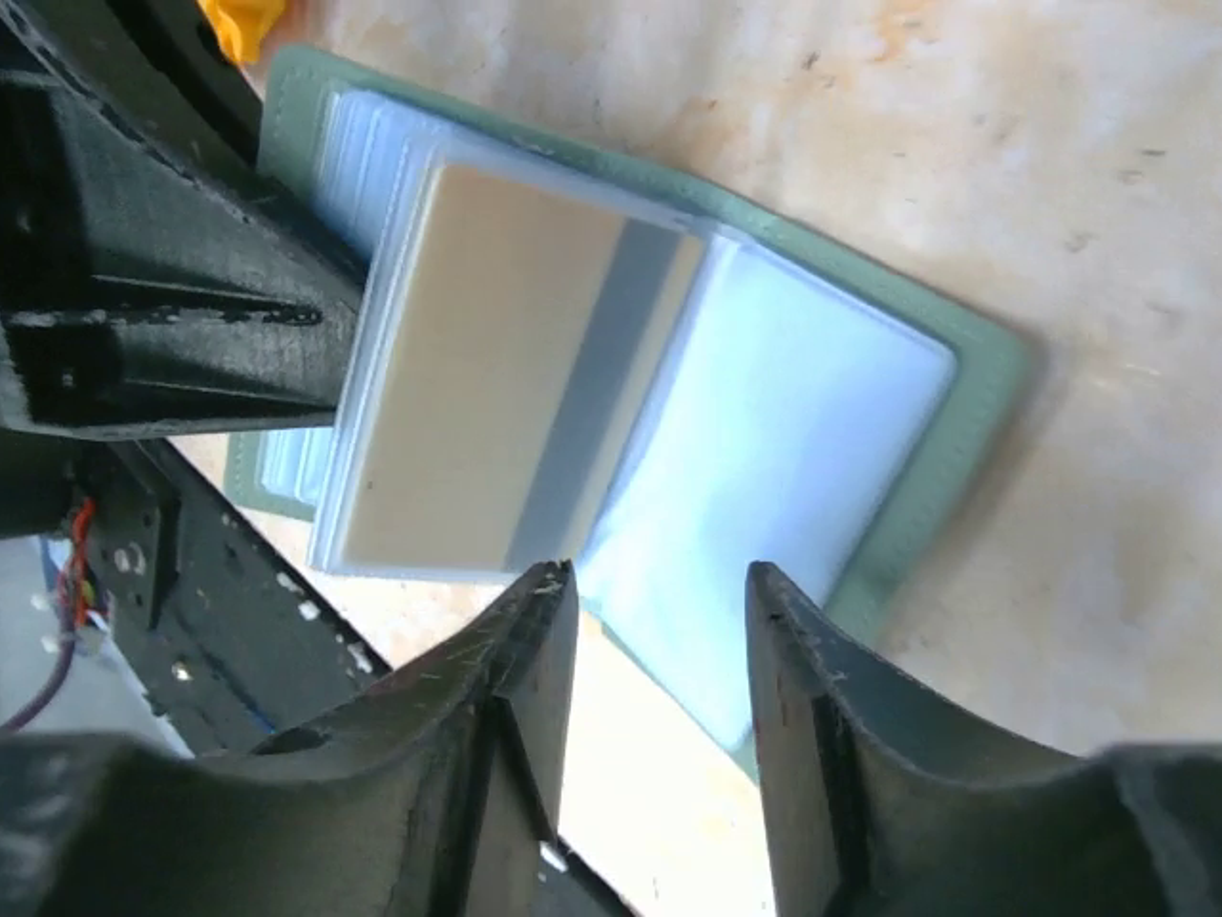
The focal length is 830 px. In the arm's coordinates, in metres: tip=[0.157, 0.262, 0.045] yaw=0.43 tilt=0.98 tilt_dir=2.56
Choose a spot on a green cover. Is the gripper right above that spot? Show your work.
Green cover: pixel (314, 75)
Going straight down, the gripper lands at: (749, 552)
Gap right in the picture ≈ -0.048 m
Gap up in the picture ≈ 0.088 m
Picture right, in the arm's axes = (cos(yaw), sin(yaw)) = (cos(0.43), sin(0.43)) = (0.909, 0.417)
Picture up, in the arm's axes = (-sin(yaw), cos(yaw)) = (-0.417, 0.909)
Move = gap right · picture right + gap up · picture up = -0.048 · (0.909, 0.417) + 0.088 · (-0.417, 0.909) = (-0.080, 0.060) m
Target = tip + move = (0.157, 0.262) + (-0.080, 0.060) = (0.077, 0.322) m
Distance to move = √((-0.080)² + 0.060²) = 0.100 m
Lined up (within 0.02 m)? 0.100 ≥ 0.02, so no
